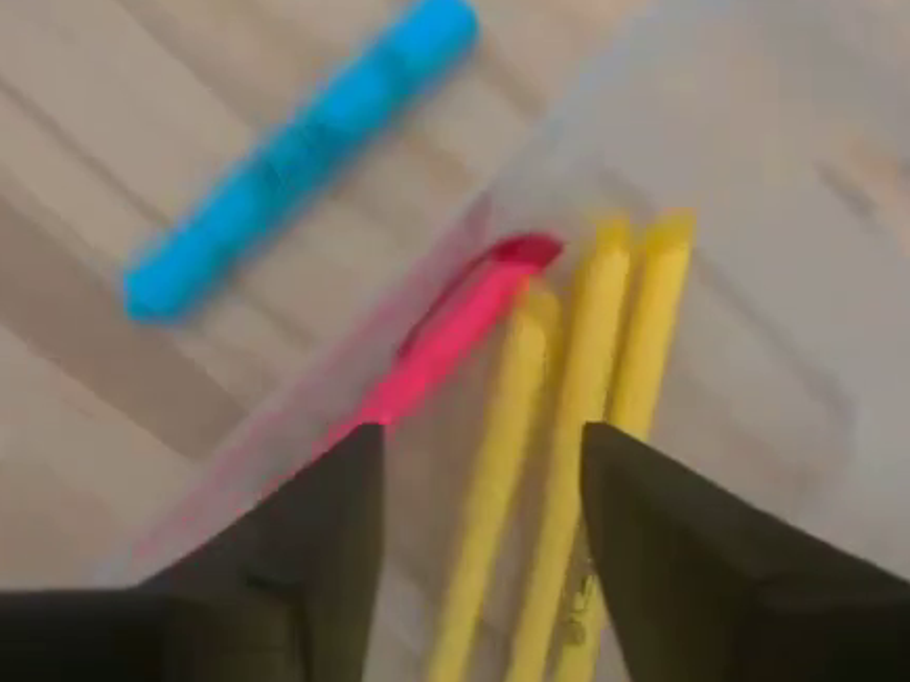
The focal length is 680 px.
Input: For my lab report, what is the width of the sky-blue marker?
Output: Probably around 21mm.
Input: how long is the sky-blue marker actually, not in the image
Output: Somewhere around 128mm.
